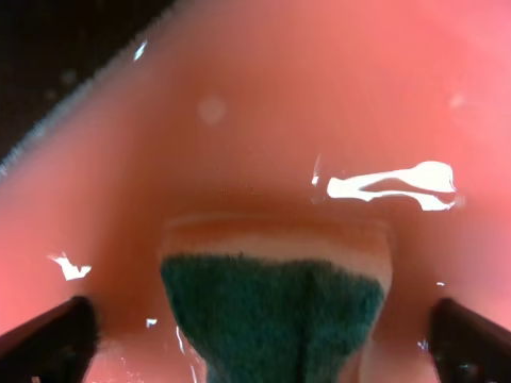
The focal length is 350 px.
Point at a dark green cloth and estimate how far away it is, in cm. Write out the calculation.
Position in the image: (276, 318)
Edge pixels: (176, 318), (374, 318)
Span in the image = 374 - 176 = 198 px
True span ≈ 4.5 cm
Distance from the camera = focal length · true span / span in the image = 350 · 4.5 / 198 = 8.0 cm
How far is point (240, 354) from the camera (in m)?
0.076
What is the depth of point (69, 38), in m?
0.073
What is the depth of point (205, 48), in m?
0.080
